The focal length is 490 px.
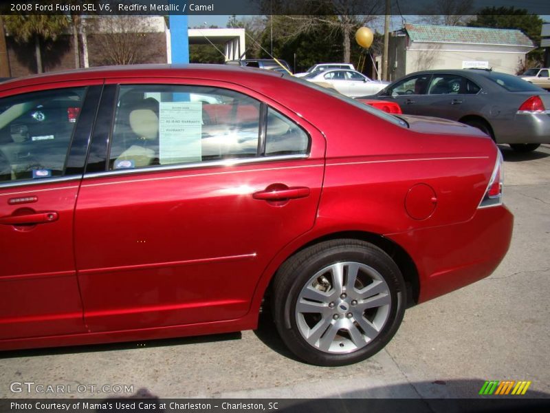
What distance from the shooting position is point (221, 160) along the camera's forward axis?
264cm

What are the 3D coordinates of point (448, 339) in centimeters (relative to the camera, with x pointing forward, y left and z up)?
(316, -113, -87)

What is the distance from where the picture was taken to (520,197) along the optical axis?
6305mm

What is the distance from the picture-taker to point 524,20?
2162 inches

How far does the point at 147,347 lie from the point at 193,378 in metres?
0.48

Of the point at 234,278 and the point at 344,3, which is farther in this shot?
the point at 344,3

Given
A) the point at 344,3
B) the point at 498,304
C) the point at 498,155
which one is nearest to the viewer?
the point at 498,155

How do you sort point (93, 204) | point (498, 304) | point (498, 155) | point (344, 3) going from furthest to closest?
point (344, 3) > point (498, 304) > point (498, 155) > point (93, 204)

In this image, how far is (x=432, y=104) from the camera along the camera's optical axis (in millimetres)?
8711

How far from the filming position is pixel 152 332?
2705mm

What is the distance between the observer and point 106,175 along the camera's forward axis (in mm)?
2562

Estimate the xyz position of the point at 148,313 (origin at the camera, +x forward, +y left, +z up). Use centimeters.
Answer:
(264, 69, -58)

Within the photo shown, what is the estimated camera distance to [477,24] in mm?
58031

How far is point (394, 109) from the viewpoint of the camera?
7.46 metres

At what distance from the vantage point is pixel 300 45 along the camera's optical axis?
43750mm

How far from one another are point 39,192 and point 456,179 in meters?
2.30

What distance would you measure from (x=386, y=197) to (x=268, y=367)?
3.98ft

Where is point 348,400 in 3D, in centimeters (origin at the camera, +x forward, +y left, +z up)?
(260, -40, -104)

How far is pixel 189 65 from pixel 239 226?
1184mm

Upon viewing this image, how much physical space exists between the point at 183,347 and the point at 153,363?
0.77ft

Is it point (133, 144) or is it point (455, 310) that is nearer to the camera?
point (133, 144)

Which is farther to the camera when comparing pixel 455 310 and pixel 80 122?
pixel 455 310

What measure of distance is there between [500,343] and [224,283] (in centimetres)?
183
